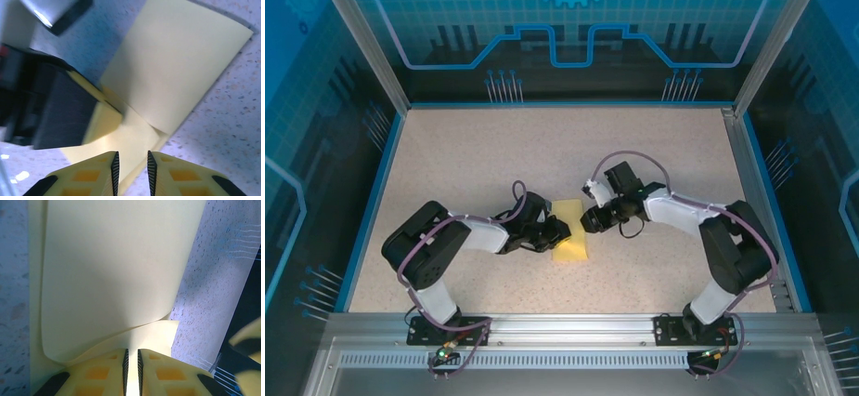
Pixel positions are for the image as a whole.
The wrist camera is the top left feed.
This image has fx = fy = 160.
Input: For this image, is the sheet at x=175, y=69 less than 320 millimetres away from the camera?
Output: yes
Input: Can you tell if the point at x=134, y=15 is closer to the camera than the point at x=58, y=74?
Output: no
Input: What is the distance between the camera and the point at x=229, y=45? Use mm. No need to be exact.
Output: roughly 118 millimetres
